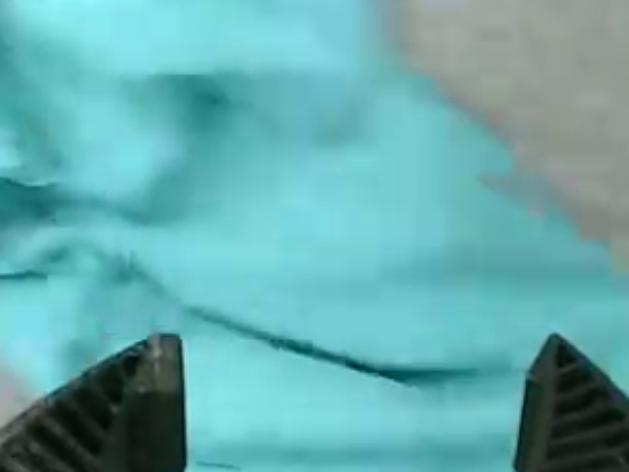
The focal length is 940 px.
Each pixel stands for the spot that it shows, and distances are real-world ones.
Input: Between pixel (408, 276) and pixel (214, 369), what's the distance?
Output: 6.8 centimetres
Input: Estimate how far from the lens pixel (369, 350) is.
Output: 29.9 centimetres
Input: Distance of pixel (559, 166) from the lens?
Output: 31.3 centimetres
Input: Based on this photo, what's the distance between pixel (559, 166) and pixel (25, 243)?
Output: 17.1 centimetres
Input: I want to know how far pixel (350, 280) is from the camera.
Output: 29.9 centimetres
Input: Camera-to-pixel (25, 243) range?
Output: 28.1 centimetres
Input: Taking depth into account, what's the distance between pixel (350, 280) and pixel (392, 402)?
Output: 3.9 centimetres
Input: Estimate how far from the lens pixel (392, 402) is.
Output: 29.7 centimetres
